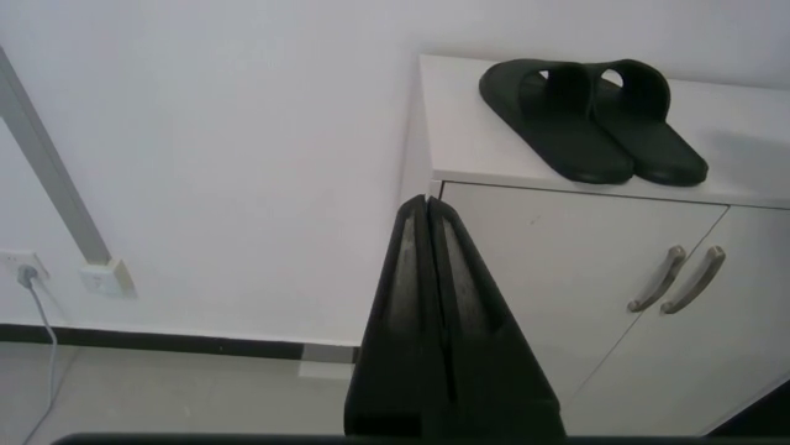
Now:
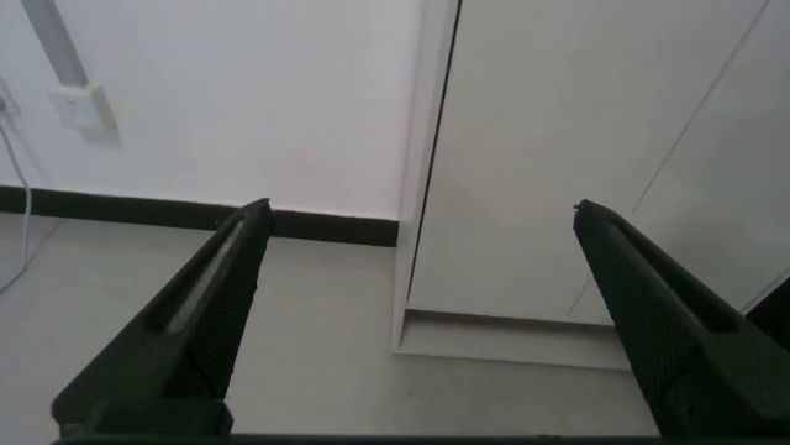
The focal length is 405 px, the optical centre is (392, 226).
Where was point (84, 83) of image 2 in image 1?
[107, 260]
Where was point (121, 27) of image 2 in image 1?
[141, 226]
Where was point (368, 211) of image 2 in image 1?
[351, 341]
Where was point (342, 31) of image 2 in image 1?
[329, 232]
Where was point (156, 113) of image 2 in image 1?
[168, 278]
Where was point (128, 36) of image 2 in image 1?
[147, 232]
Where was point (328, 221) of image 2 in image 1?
[317, 349]
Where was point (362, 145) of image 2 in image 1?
[346, 300]
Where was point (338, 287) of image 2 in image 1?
[326, 410]
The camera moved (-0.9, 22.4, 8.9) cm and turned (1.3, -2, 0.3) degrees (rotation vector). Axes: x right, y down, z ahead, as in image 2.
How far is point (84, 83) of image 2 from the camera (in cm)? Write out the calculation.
Match in image 1: (107, 260)
Lens distortion: small
With the camera's turn undone = (107, 260) rotated by (-1.3, 2, -0.3) degrees = (127, 270)
Parallax in y = 270 - 83 = 187 px
Pixels from centre = 270 - 226 = 44 px
Depth = (focal length * move down - pixels from centre * move ahead) / parallax = (405 * 22.4 - 44 * 8.9) / 187 = (9072 - 391.6) / 187 = 8680.4 / 187 = 46.4 cm
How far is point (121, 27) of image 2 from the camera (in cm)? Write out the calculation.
Match in image 1: (141, 226)
Lens distortion: small
With the camera's turn undone = (141, 226) rotated by (-1.3, 2, -0.3) degrees = (160, 236)
Parallax in y = 236 - 27 = 209 px
Pixels from centre = 236 - 226 = 10 px
Depth = (focal length * move down - pixels from centre * move ahead) / parallax = (405 * 22.4 - 10 * 8.9) / 209 = (9072 - 89) / 209 = 8983 / 209 = 43.0 cm
